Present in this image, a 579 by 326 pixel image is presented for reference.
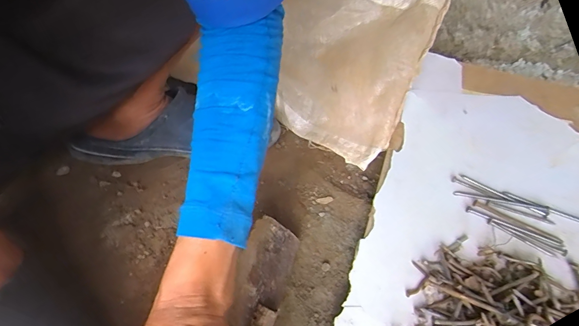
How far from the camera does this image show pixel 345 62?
525mm

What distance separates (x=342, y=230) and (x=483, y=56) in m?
0.562

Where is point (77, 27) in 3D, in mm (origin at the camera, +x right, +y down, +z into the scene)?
(-175, -112, 275)

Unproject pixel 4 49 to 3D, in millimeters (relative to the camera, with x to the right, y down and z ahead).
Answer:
(-217, -86, 253)

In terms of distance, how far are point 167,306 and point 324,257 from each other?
0.601ft

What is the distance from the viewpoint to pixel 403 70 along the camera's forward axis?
1.525ft

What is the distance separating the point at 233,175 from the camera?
255 mm

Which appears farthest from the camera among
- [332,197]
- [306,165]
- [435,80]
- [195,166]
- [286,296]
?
[435,80]

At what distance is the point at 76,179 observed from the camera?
0.432 metres

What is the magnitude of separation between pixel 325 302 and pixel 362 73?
1.066ft

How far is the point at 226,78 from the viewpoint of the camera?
0.266 metres

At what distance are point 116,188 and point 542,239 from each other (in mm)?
511

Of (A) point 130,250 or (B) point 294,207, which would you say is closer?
(A) point 130,250

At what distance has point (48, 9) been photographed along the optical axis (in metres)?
0.261

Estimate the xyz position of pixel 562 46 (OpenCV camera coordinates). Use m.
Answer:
(0.526, -0.223, 0.640)

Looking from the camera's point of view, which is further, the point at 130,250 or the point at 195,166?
the point at 130,250

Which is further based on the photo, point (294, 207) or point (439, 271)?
point (294, 207)

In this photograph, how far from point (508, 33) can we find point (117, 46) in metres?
0.763

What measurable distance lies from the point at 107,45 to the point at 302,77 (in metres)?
0.313

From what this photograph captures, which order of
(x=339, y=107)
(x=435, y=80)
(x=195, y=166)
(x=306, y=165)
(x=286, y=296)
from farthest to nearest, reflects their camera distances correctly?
(x=435, y=80) > (x=339, y=107) > (x=306, y=165) > (x=286, y=296) > (x=195, y=166)

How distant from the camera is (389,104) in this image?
46.1 cm

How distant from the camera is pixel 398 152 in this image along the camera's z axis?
45.8 centimetres

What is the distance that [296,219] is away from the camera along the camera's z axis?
15.63 inches
